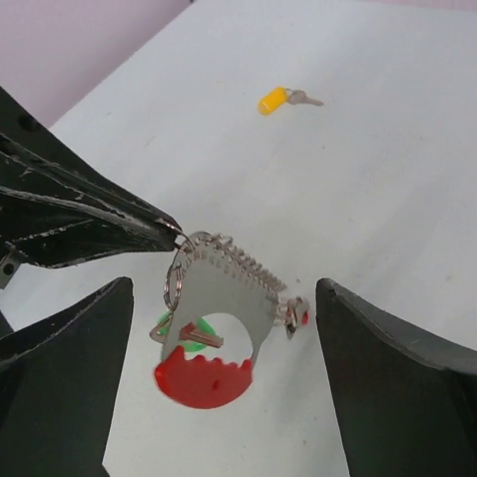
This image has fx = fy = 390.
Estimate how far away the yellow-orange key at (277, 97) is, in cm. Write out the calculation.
True size ~ 5.0 cm
Edges: (259, 111), (287, 90)
Size in pixels = sqrt((287 - 259)**2 + (111 - 90)**2) = 35 px
Distance = focal length * true size / size in pixels = 390 * 5.0 / 35 = 55.7 cm
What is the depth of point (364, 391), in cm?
9.6
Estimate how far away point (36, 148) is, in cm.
17.5
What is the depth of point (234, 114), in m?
0.566
